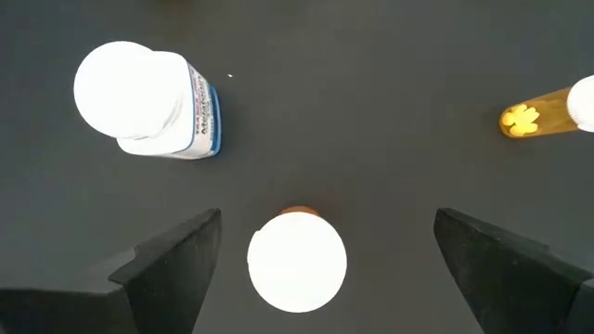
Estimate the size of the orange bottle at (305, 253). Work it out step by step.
Real size: about 4.4 cm
Endpoints: (262, 297), (333, 226)
Size in pixels = sqrt((333 - 262)^2 + (297 - 226)^2) = 100 px
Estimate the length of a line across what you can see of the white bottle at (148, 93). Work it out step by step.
Real size: about 4.6 cm
Endpoints: (143, 155), (153, 51)
Size in pixels = sqrt((153 - 143)^2 + (155 - 51)^2) = 104 px
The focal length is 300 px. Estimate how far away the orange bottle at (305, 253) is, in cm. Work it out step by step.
Distance from the camera = focal length * real size / size in pixels = 300 * 4.4 / 100 = 13.2 cm
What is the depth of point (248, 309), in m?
0.196
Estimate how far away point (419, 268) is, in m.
0.199
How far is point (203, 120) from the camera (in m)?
0.161
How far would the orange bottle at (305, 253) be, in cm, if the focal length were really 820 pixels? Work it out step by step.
Distance from the camera = focal length * real size / size in pixels = 820 * 4.4 / 100 = 36.1 cm
